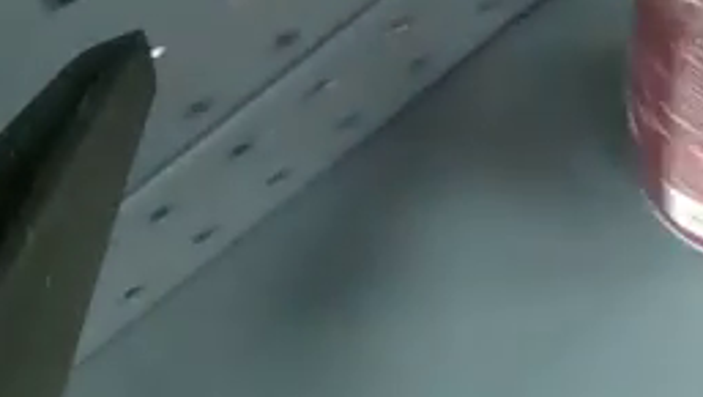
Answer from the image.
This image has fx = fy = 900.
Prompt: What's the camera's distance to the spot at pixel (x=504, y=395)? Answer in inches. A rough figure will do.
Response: 9 inches, roughly.

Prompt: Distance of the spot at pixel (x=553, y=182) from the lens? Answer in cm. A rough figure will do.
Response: That's 24 centimetres.

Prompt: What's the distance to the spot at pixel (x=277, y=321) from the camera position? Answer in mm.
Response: 246 millimetres.

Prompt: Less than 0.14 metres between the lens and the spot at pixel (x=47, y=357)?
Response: Yes

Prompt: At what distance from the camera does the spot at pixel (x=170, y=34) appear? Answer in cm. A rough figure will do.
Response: About 17 centimetres from the camera.

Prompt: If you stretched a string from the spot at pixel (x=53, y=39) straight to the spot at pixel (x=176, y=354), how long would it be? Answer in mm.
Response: Best guess: 117 millimetres.

